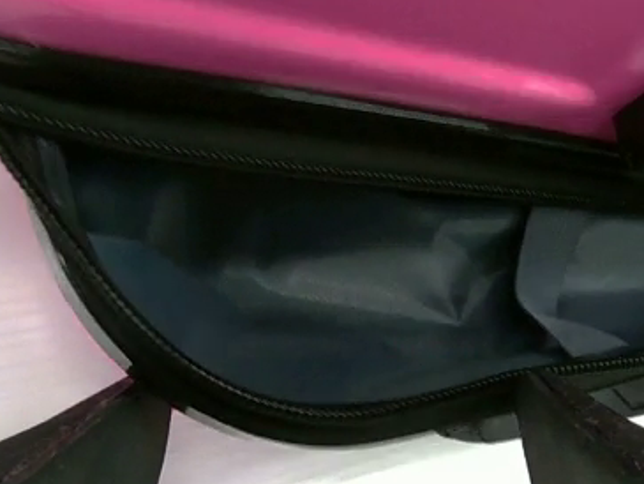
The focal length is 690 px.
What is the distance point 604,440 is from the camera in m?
0.100

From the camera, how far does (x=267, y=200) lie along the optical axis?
7.35 inches

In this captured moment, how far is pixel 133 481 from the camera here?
5.12 inches

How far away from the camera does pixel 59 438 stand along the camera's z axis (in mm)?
108

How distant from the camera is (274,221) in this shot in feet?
0.609

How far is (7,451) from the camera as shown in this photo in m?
0.104

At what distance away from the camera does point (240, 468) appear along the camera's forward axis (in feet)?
0.770
